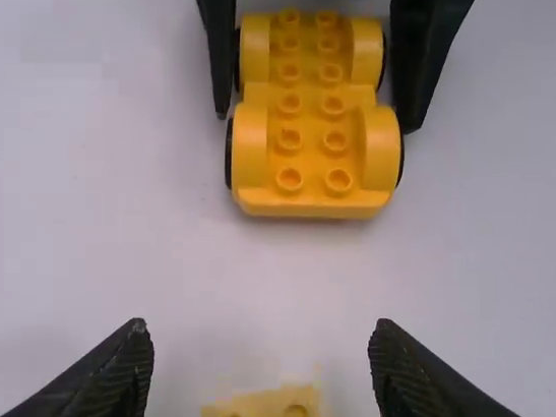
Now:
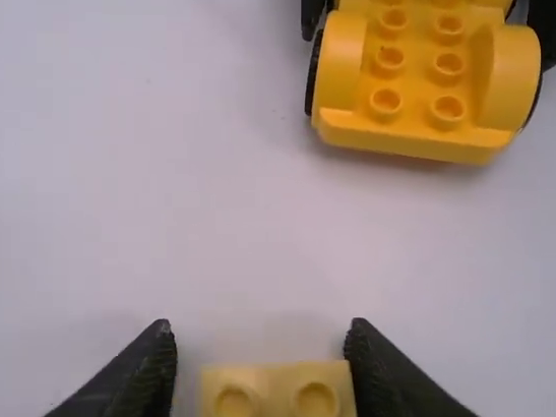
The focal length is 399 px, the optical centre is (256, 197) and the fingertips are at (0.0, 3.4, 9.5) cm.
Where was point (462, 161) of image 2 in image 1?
[356, 217]
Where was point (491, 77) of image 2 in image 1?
[366, 153]
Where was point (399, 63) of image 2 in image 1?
[297, 143]
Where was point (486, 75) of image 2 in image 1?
[363, 150]
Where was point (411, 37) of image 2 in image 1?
[305, 118]
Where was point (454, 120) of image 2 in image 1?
[344, 190]
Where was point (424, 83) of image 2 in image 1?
[319, 159]
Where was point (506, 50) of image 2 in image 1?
[375, 129]
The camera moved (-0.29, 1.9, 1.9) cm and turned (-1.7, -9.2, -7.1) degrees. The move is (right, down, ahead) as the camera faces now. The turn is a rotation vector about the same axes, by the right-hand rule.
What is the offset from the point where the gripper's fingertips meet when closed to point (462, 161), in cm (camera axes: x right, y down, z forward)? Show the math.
Same point in image 1: (356, 217)
Lens distortion: small
Corrected for the turn = (356, 217) rotated by (1.7, 9.2, 7.1) degrees = (424, 223)
Disparity in y = 223 - 161 = 62 px
Pixels from centre = 223 - 197 = 26 px
Depth = (focal length * move down - pixels from centre * move ahead) / disparity = (399 * 1.9 - 26 * 1.9) / 62 = (758.1 - 49.4) / 62 = 708.7 / 62 = 11.4 cm
Right of the camera = (x - centre x) * depth / focal length = (462 - 256) * 11.4 / 399 = 5.9 cm
Down from the camera = (y - centre y) * depth / focal length = (161 - 197) * 11.4 / 399 = -1.0 cm
From the fingertips = (right, down, depth) - fingertips = (5.9, -1.0, 11.4) - (0.0, 3.4, 9.5) = (5.9, -4.4, 1.9) cm
Between the fingers? no
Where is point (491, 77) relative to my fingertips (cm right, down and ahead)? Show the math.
Same point in image 1: (366, 153)
Lens distortion: small
Corrected for the turn = (366, 153) rotated by (1.7, 9.2, 7.1) degrees = (445, 157)
Disparity in y = 157 - 77 = 80 px
Pixels from centre = 157 - 197 = -40 px
Depth = (focal length * move down - pixels from centre * move ahead) / disparity = (399 * 1.9 - (-40) * 1.9) / 80 = (758.1 - (-76)) / 80 = 834.1 / 80 = 10.4 cm
Right of the camera = (x - centre x) * depth / focal length = (491 - 256) * 10.4 / 399 = 6.1 cm
Down from the camera = (y - centre y) * depth / focal length = (77 - 197) * 10.4 / 399 = -3.1 cm
From the fingertips = (right, down, depth) - fingertips = (6.1, -3.1, 10.4) - (0.0, 3.4, 9.5) = (6.1, -6.5, 0.9) cm
Between the fingers? no
